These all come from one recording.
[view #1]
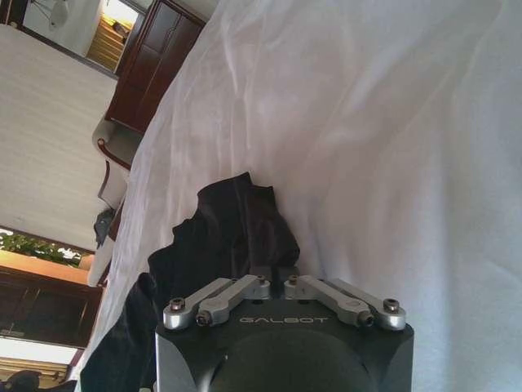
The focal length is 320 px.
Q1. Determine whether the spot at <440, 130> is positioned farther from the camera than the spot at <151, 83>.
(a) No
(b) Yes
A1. (a)

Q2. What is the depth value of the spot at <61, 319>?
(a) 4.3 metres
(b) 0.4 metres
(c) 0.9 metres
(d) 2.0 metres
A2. (a)

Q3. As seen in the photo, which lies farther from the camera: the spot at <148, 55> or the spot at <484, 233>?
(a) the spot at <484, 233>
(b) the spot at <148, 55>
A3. (b)

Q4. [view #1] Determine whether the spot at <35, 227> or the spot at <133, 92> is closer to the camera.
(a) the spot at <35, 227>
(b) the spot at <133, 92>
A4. (b)

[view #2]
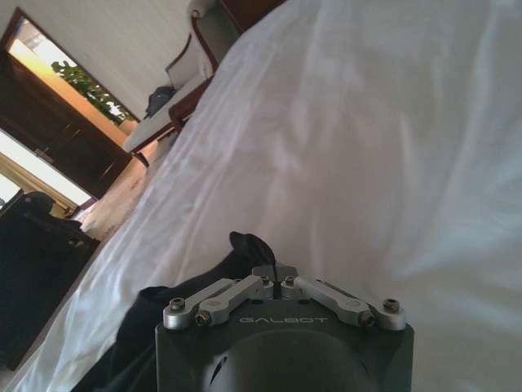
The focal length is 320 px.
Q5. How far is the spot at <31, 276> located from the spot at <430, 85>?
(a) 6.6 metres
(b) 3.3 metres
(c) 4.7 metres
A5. (b)

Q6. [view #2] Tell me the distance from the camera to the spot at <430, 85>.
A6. 0.3 metres

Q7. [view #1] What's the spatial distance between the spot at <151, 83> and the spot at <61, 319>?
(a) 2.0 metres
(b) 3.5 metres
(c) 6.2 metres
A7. (b)

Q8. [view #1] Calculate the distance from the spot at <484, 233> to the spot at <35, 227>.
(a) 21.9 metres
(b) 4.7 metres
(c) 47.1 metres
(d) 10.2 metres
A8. (b)

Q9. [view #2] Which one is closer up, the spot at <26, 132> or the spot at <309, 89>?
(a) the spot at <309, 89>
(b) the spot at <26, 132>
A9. (a)

